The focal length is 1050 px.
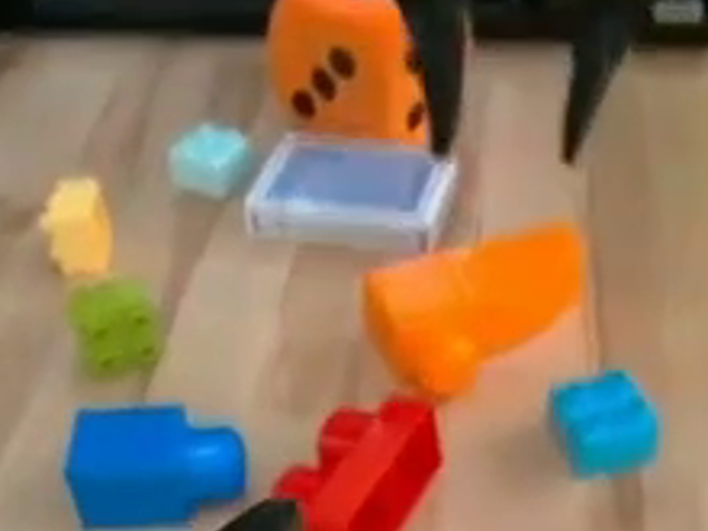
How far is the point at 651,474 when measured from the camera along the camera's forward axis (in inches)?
14.92

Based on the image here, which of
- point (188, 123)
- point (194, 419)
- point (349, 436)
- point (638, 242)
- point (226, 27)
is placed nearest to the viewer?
point (349, 436)

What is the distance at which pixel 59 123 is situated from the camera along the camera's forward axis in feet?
2.03

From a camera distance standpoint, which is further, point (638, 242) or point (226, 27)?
point (226, 27)

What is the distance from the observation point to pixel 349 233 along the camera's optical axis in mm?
503

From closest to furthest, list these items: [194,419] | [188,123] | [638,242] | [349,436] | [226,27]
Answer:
[349,436], [194,419], [638,242], [188,123], [226,27]

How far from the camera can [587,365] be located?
0.43 metres

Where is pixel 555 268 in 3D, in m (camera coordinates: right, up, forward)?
(0.085, -0.002, 0.438)

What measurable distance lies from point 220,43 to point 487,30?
171 mm

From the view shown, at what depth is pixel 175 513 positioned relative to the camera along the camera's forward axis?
0.37 metres

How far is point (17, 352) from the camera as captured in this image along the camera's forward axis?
0.46m

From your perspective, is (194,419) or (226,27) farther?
(226,27)

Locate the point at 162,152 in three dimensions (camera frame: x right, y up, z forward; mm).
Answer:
(-102, 59, 586)

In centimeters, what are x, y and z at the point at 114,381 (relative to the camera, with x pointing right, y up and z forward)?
(-9.8, -4.9, 44.0)

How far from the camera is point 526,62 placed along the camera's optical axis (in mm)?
653

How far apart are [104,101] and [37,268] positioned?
163mm

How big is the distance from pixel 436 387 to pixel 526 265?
0.07 metres

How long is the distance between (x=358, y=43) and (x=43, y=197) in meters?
0.18

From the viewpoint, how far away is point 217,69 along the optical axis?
0.67 meters

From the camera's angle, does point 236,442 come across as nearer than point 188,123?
Yes

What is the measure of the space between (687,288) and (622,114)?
0.530 ft

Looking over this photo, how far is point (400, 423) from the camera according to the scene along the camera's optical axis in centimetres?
36.5

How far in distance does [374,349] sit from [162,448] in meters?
0.11
